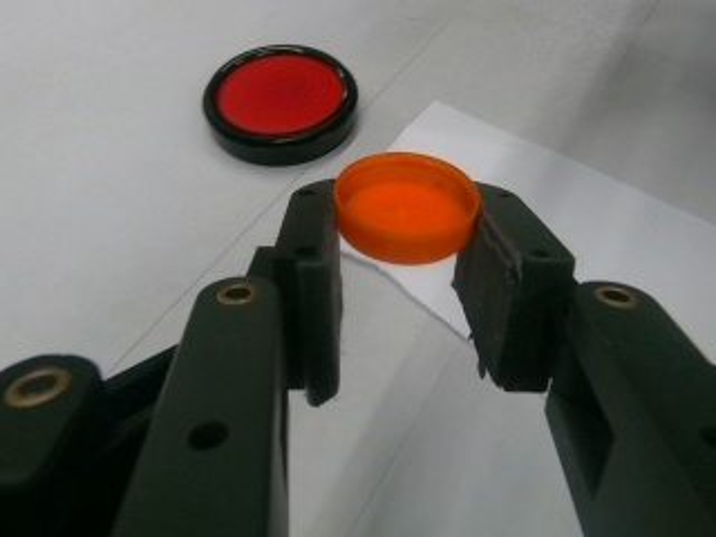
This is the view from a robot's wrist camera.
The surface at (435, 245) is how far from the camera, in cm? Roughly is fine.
approx. 8 centimeters
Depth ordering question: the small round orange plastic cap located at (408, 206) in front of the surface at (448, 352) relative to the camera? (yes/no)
yes
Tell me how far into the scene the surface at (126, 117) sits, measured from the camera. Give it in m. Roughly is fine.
approx. 0.23 meters
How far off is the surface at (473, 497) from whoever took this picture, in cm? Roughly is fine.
approx. 14 centimeters
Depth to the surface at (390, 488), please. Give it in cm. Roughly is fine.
approx. 14 centimeters
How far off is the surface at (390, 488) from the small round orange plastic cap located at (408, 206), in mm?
approx. 94 millimeters
